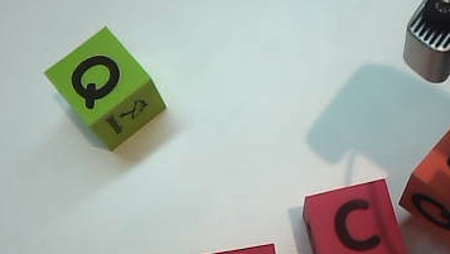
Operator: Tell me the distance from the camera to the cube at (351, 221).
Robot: 345 millimeters
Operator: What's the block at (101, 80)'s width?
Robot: 68 millimeters
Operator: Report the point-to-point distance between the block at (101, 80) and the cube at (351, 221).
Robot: 186 millimeters
